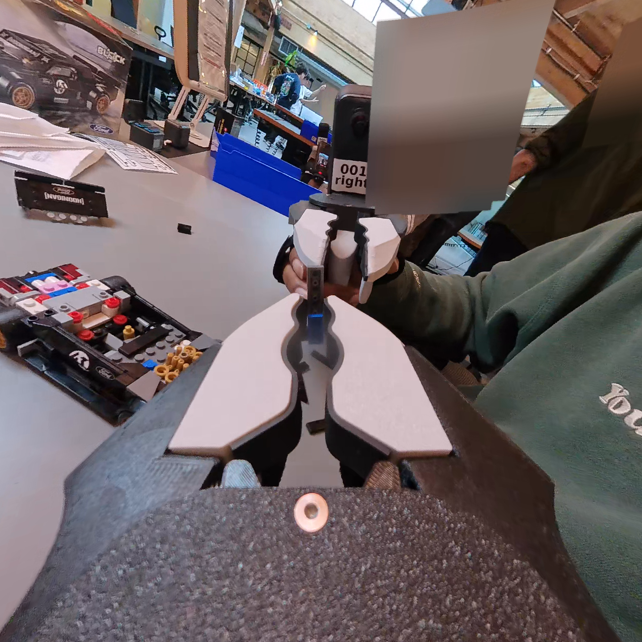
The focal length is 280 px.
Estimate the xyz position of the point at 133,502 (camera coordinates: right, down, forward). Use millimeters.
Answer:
(-36, 35, 53)

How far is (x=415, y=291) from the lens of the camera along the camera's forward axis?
35.8cm

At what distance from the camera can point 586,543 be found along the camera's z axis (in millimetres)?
155

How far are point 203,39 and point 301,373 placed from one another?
1.13m

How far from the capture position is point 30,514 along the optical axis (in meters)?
0.12

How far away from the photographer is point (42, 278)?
18.4 cm

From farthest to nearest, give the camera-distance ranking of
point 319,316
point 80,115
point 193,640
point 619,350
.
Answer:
1. point 80,115
2. point 619,350
3. point 319,316
4. point 193,640

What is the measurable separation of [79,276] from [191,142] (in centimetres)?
95.6

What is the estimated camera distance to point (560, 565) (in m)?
0.05

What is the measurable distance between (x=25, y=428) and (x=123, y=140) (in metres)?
0.55

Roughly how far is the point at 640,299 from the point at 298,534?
0.30 meters

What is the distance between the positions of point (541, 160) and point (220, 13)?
1.07m

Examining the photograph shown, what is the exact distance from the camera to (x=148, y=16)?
12.968ft

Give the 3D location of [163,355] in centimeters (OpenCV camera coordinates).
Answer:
(-10.1, 2.2, 17.8)

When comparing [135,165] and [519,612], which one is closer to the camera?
[519,612]

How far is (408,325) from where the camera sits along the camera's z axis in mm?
378

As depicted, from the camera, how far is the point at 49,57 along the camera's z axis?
1.152 ft

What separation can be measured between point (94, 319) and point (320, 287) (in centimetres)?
16.2

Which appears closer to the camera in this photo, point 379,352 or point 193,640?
point 193,640

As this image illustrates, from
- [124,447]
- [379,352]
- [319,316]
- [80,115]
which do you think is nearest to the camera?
[124,447]

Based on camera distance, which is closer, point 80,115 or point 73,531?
point 73,531

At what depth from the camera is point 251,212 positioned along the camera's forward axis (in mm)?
530

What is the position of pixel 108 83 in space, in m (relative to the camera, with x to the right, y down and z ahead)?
(-0.319, -0.356, 0.413)
